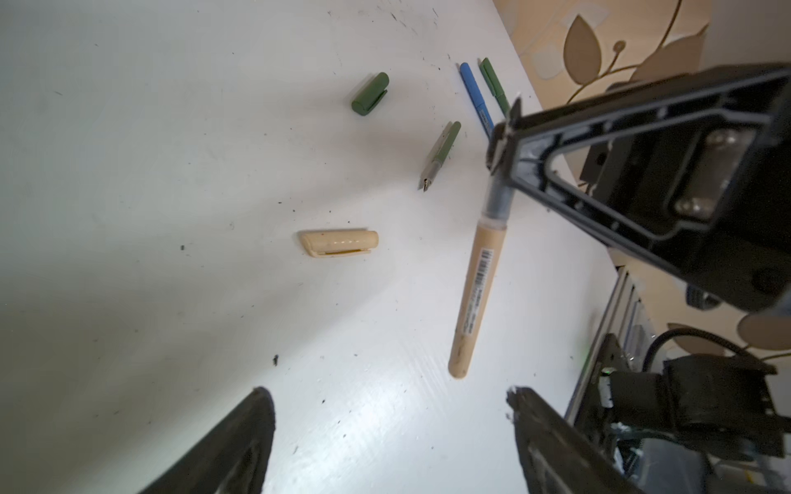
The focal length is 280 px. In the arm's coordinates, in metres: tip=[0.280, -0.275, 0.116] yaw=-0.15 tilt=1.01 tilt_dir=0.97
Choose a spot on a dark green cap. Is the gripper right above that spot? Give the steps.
Dark green cap: pixel (372, 93)
Going straight down, the gripper lands at: (298, 391)
Gap right in the image ≈ 0.030 m
Gap up in the image ≈ 0.236 m
Image right, in the arm's axes = (cos(yaw), sin(yaw)) = (cos(-0.15), sin(-0.15)) = (0.989, -0.149)
Image up, in the arm's axes = (-sin(yaw), cos(yaw)) = (0.149, 0.989)
Move = gap right × image right + gap up × image up = 0.030 × (0.989, -0.149) + 0.236 × (0.149, 0.989) = (0.065, 0.229) m
Target = tip + move = (0.280, -0.275) + (0.065, 0.229) = (0.345, -0.046) m
Distance to move = √(0.065² + 0.229²) = 0.238 m
Lined up (within 0.02 m)? 0.238 ≥ 0.02, so no
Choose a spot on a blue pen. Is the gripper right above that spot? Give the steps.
Blue pen: pixel (476, 96)
Going straight down, the gripper lands at: (298, 391)
Gap right in the image ≈ 0.189 m
Gap up in the image ≈ 0.334 m
Image right, in the arm's axes = (cos(yaw), sin(yaw)) = (cos(-0.15), sin(-0.15)) = (0.989, -0.149)
Image up, in the arm's axes = (-sin(yaw), cos(yaw)) = (0.149, 0.989)
Move = gap right × image right + gap up × image up = 0.189 × (0.989, -0.149) + 0.334 × (0.149, 0.989) = (0.237, 0.302) m
Target = tip + move = (0.280, -0.275) + (0.237, 0.302) = (0.517, 0.027) m
Distance to move = √(0.237² + 0.302²) = 0.384 m
Lined up (within 0.02 m)? 0.384 ≥ 0.02, so no
